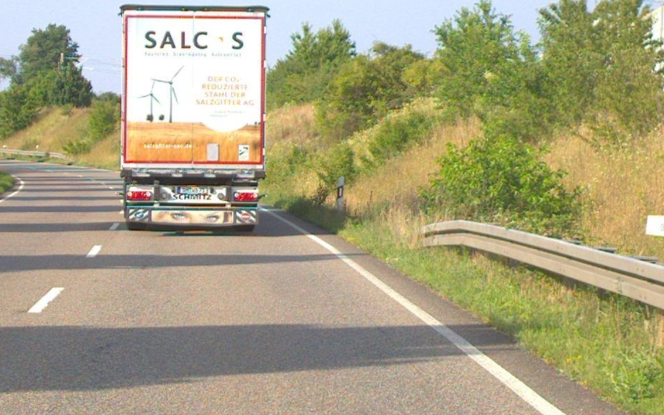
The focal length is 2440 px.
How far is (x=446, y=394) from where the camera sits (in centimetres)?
1515

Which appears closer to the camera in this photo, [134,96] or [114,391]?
[114,391]

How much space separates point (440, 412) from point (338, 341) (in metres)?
4.87

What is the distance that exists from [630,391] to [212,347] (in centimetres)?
458

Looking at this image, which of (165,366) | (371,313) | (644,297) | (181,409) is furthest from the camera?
(371,313)

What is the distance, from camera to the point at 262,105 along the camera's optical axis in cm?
4215

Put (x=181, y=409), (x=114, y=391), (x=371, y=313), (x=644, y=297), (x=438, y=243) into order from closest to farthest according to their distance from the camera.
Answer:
1. (x=181, y=409)
2. (x=114, y=391)
3. (x=644, y=297)
4. (x=371, y=313)
5. (x=438, y=243)

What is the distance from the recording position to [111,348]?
18412mm

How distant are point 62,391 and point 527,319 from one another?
21.0 feet

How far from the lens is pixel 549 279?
25425mm

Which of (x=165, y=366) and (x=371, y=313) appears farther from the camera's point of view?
(x=371, y=313)

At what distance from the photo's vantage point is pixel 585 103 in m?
53.9

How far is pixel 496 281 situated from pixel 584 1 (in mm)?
30106

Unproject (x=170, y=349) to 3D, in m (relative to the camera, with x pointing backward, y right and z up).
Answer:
(-18.30, -1.21, -1.06)

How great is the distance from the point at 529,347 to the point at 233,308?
4714mm

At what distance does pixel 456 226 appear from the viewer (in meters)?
32.6

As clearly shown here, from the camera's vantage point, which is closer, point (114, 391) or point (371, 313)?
point (114, 391)

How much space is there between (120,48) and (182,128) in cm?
173

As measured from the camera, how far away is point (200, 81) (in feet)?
138

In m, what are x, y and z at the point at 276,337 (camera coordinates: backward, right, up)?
(-19.41, -0.44, -1.02)

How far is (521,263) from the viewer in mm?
27749

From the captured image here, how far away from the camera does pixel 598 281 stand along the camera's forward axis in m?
23.9

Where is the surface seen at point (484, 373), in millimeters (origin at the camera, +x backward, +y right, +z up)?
(-16685, 1036, -1119)
